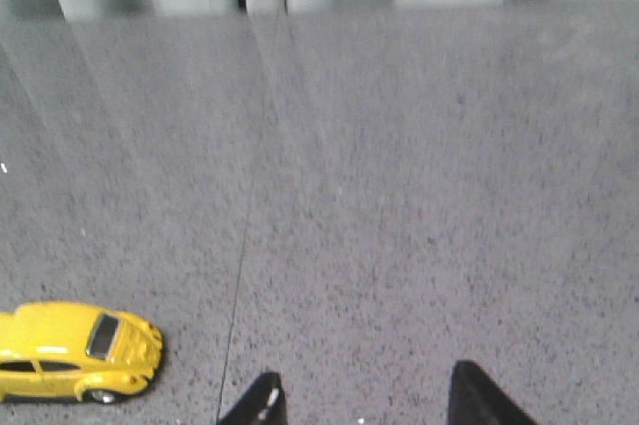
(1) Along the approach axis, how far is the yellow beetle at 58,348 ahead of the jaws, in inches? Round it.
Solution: Roughly 6 in
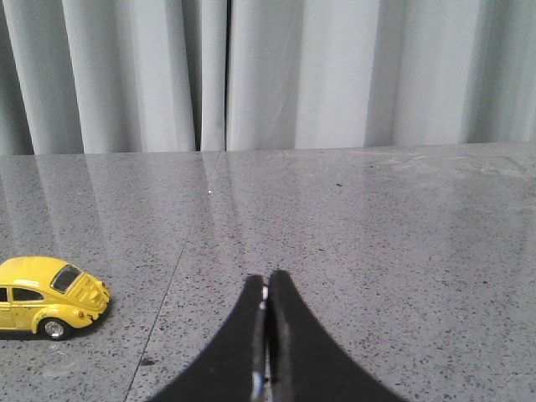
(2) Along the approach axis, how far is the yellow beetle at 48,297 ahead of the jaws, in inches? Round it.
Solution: Roughly 5 in
